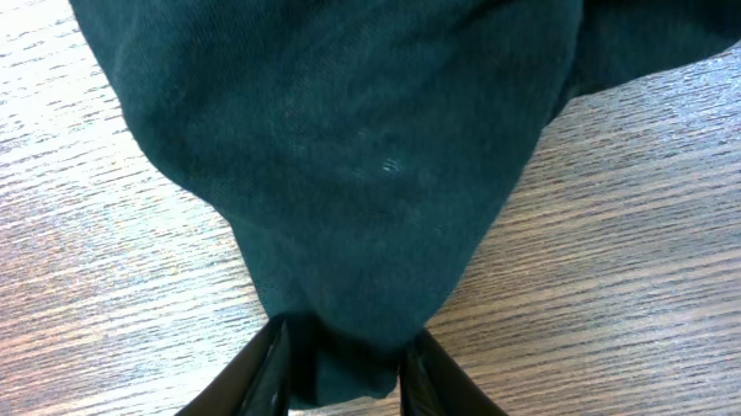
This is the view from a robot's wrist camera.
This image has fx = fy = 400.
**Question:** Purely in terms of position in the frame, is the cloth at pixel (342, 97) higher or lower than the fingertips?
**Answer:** higher

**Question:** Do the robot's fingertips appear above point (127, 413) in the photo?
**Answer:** yes

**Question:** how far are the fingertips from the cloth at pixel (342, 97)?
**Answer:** 5.5 cm

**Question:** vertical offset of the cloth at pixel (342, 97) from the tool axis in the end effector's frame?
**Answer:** up 5.5 cm

